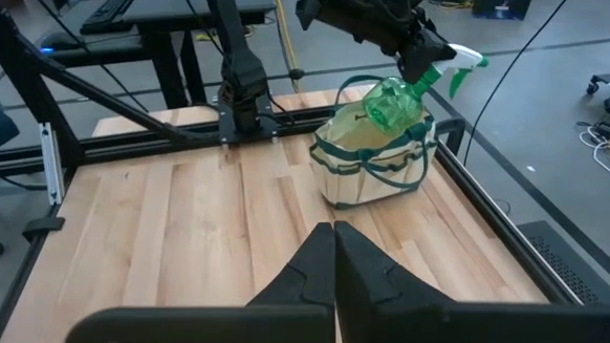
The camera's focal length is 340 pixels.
camera depth of the green spray bottle at pixel (399, 99): 512 mm
camera depth of point (92, 207): 608 mm
camera depth of point (31, 319): 449 mm
